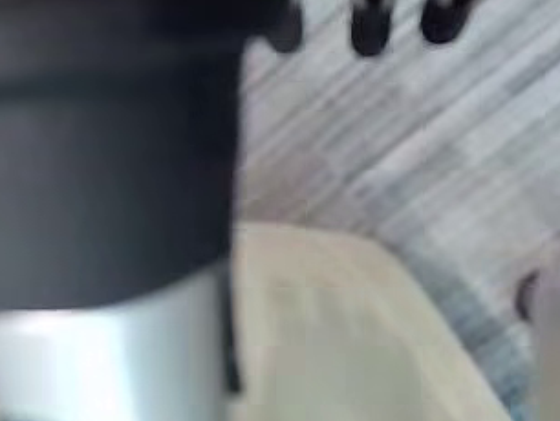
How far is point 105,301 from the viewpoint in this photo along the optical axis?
63 millimetres

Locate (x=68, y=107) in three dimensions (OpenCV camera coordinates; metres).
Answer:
(-0.021, -0.010, 0.054)

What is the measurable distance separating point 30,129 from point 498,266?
551 mm

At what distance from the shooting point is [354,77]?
0.635 meters

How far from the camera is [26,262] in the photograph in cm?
6.3

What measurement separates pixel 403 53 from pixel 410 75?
2.9 centimetres

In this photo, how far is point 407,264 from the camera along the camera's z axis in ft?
1.926

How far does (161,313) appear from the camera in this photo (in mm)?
65

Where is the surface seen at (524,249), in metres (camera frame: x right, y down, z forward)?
(0.238, 0.037, 0.538)

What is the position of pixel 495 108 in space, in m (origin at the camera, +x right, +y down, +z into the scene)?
(0.223, -0.106, 0.561)

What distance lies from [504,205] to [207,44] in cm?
54.6

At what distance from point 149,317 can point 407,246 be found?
0.546m

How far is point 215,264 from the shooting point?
6.7cm

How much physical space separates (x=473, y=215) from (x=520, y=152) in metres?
0.078

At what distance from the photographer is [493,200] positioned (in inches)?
21.85

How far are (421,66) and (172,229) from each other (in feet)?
1.924

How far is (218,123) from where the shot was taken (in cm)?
6.2

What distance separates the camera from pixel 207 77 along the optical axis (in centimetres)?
5.8
